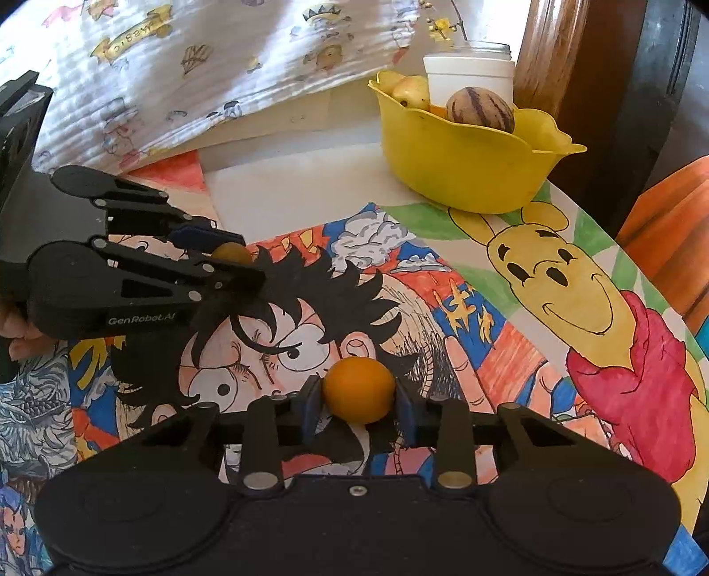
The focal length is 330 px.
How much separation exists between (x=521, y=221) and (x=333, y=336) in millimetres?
239

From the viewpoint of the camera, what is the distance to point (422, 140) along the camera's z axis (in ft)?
0.79

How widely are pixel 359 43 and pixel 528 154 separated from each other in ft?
0.66

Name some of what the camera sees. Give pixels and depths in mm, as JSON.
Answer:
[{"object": "small orange fruit", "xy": [358, 390], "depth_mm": 133}]

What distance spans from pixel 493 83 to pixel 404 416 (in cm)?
25.4

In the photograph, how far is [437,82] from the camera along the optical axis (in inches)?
9.05

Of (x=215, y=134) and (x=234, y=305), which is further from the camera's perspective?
(x=215, y=134)

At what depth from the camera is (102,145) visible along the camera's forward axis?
0.659ft

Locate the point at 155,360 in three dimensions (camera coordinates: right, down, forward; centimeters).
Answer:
(-11.8, 3.2, 16.7)

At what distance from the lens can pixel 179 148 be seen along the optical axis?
0.26 meters

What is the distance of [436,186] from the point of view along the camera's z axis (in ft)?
0.90

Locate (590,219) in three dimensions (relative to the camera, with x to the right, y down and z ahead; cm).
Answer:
(27.9, -10.3, 31.5)

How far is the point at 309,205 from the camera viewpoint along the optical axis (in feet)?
0.92

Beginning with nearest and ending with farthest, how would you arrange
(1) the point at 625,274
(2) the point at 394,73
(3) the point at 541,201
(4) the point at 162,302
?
(4) the point at 162,302 → (1) the point at 625,274 → (2) the point at 394,73 → (3) the point at 541,201

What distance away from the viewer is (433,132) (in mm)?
224

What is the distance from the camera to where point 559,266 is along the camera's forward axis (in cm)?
26.7

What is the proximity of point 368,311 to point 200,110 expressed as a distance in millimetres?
241

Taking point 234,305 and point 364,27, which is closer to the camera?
point 234,305
